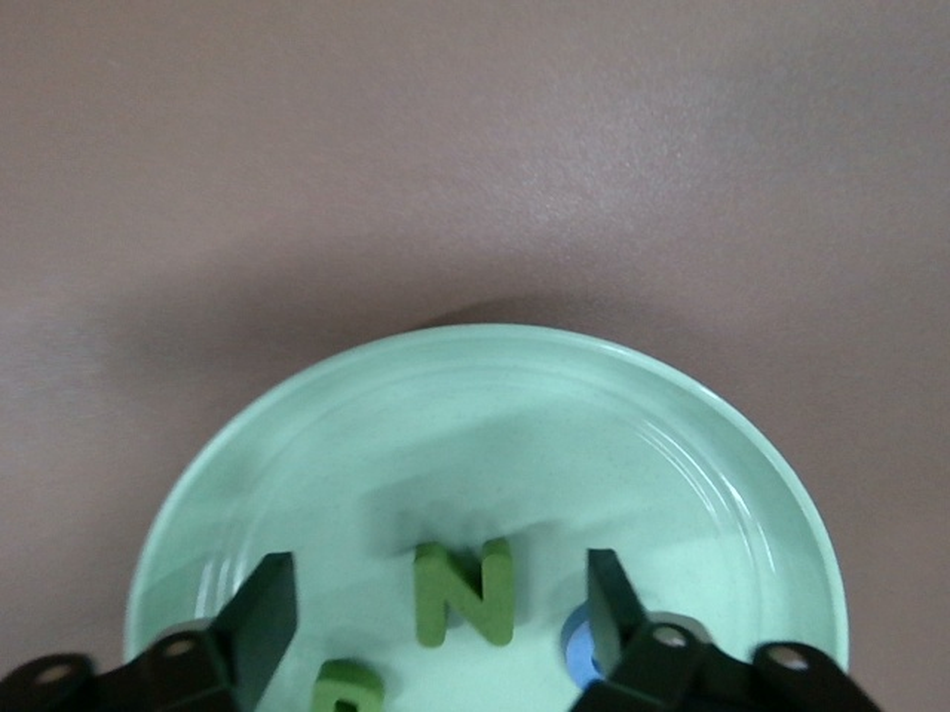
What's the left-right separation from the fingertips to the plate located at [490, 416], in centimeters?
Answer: Right by 1.4cm.
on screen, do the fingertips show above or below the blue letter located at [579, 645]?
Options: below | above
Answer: above
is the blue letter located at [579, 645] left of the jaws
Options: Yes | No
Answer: No
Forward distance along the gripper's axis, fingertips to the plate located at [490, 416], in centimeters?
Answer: 0.9cm.
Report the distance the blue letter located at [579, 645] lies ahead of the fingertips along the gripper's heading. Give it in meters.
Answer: 0.009m.
